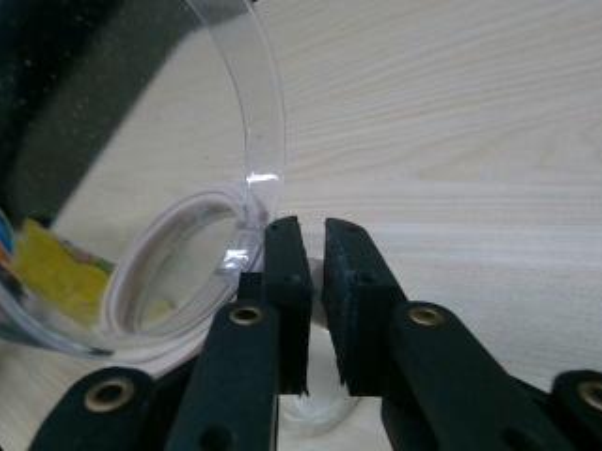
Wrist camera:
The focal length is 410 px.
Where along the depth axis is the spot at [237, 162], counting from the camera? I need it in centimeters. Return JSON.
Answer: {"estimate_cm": 35.1}
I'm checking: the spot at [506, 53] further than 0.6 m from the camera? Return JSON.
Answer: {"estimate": false}
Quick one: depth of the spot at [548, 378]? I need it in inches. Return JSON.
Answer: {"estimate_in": 5.9}
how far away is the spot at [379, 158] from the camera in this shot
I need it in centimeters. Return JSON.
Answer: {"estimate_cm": 26.0}
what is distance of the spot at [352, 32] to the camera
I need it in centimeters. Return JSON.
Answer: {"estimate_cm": 37.0}
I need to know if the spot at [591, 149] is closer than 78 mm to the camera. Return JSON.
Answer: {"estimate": false}
